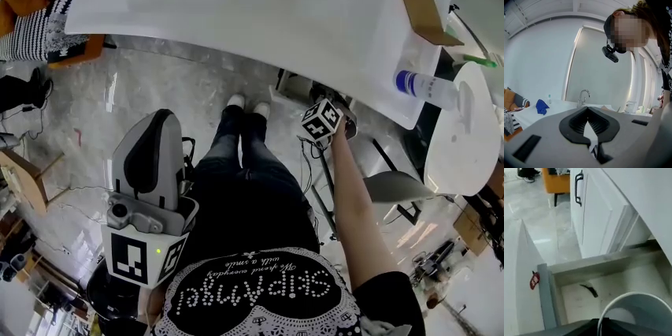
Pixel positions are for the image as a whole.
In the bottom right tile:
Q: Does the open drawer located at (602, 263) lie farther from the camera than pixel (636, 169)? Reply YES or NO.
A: YES
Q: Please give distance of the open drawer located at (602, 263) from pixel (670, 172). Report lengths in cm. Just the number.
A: 13.6
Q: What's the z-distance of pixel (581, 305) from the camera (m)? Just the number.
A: 0.181
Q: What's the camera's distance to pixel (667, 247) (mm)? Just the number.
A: 82
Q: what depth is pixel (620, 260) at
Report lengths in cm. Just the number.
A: 17.3
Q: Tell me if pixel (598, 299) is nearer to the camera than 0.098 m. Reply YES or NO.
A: NO
